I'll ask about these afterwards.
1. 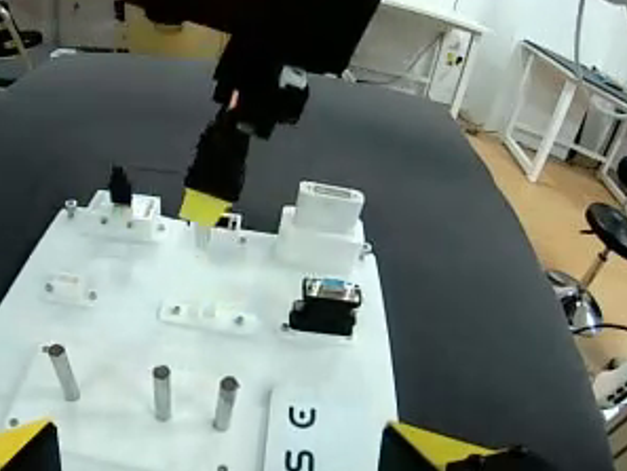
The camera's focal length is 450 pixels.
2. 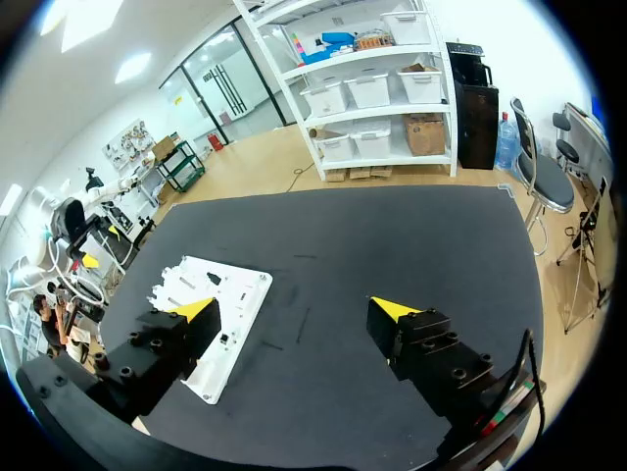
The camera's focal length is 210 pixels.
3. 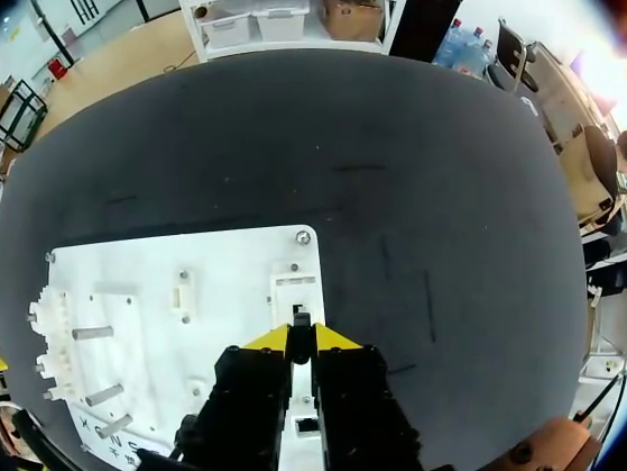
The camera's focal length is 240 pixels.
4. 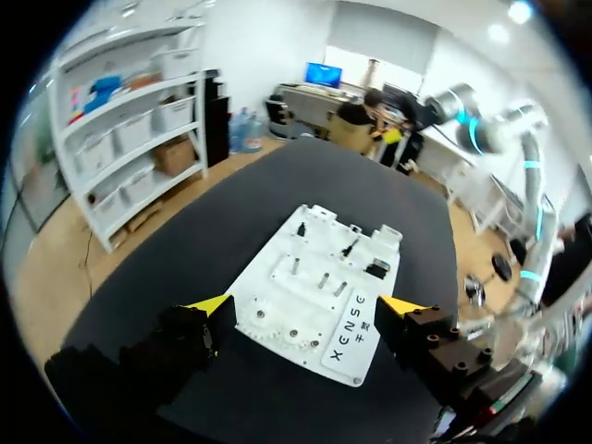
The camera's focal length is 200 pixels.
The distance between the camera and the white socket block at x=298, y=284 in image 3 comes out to 12.9 cm.
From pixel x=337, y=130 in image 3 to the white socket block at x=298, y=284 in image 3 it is 13.3 cm.
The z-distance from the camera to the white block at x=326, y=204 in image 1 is 30.6 cm.
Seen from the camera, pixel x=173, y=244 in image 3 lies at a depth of 15.3 cm.
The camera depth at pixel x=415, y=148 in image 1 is 57.4 cm.
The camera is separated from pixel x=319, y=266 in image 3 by 15.3 cm.
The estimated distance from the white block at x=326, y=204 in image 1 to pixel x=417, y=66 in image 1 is 286.0 cm.
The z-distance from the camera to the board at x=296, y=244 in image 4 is 37.7 cm.
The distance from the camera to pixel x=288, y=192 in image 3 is 17.1 cm.
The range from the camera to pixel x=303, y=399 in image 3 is 12.9 cm.
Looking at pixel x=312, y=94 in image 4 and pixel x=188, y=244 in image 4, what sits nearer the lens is pixel x=188, y=244 in image 4.
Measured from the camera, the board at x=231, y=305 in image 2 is 34.3 cm away.
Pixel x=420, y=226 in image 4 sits 50.9 cm from the camera.
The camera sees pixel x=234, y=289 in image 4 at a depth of 28.8 cm.
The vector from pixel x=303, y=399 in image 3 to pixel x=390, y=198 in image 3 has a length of 15.7 cm.
